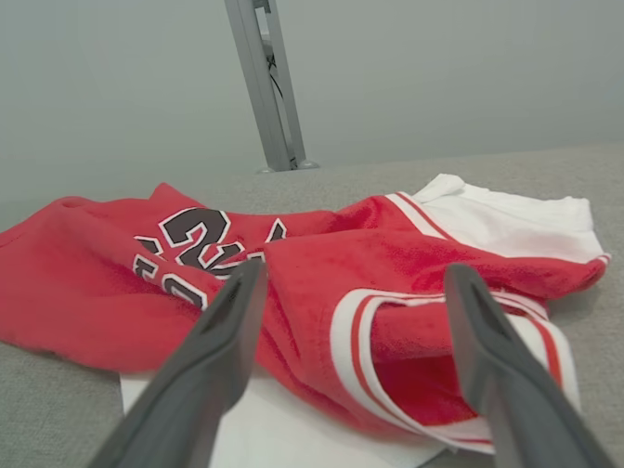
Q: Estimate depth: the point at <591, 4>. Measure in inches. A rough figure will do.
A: 22 inches
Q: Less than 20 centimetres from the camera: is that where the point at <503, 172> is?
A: No
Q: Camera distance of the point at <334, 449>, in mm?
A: 178 millimetres
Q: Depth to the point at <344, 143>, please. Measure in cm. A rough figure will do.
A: 74 centimetres
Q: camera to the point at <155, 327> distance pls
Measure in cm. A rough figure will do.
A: 22 centimetres
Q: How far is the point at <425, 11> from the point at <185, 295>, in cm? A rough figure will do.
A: 56 centimetres
